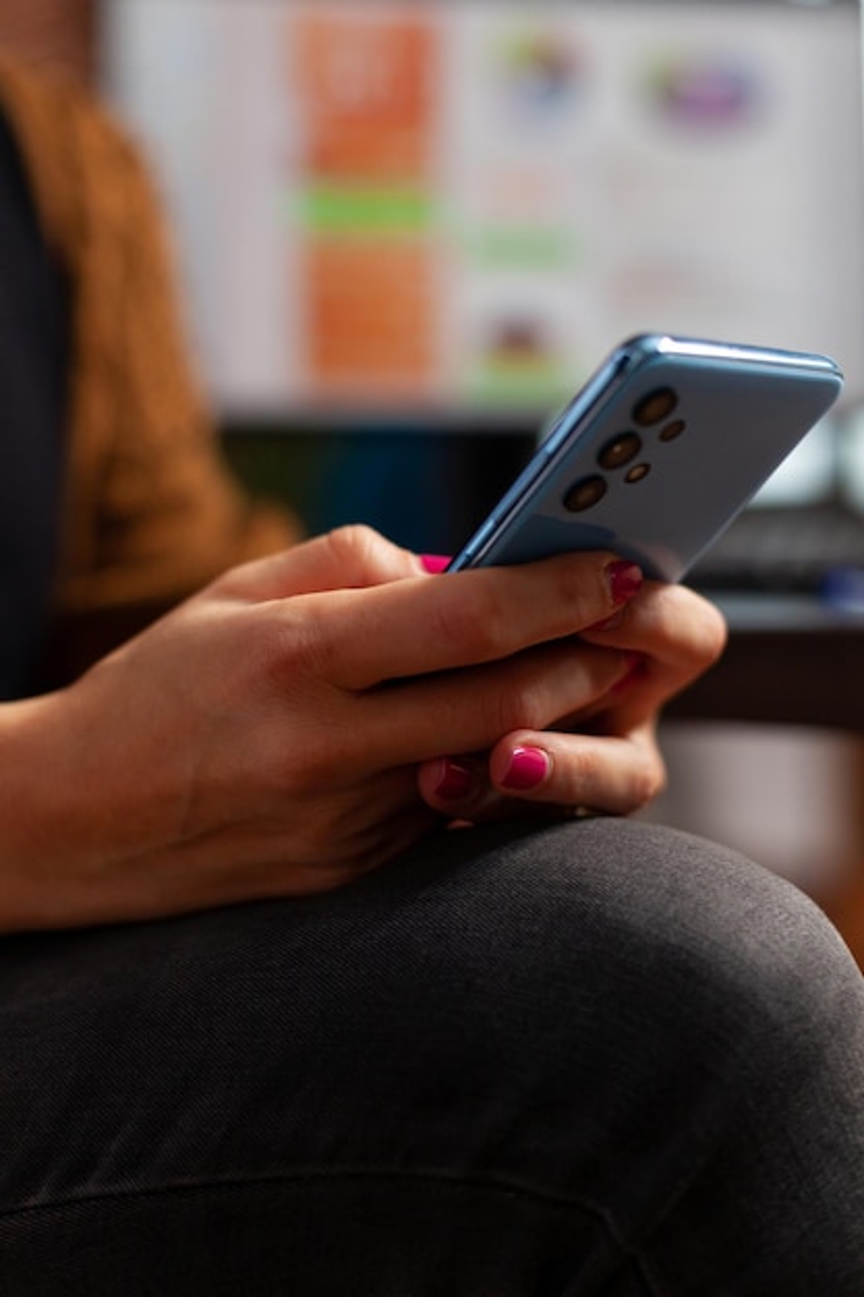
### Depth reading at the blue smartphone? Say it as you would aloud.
Fifty-two centimetres.

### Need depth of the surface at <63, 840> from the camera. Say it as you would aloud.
Fifty-seven centimetres.

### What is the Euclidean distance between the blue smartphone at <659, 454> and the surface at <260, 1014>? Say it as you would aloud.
Fifteen centimetres.

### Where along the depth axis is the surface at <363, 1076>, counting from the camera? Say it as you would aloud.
Fifty-one centimetres.

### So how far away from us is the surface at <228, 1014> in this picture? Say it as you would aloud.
Fifty-three centimetres.

